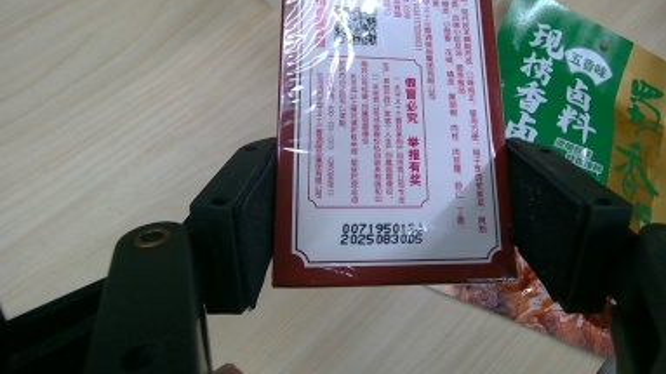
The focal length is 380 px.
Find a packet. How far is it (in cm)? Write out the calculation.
Pixel: (392, 204)
Opposite edges: (280, 121), (501, 121)
Span in the image = 501 - 280 = 221 px
True span: about 5.2 cm
Depth = focal length * true span / span in the image = 380 * 5.2 / 221 = 8.9 cm
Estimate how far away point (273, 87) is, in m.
0.25
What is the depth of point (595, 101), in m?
0.28
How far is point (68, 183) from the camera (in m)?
0.21
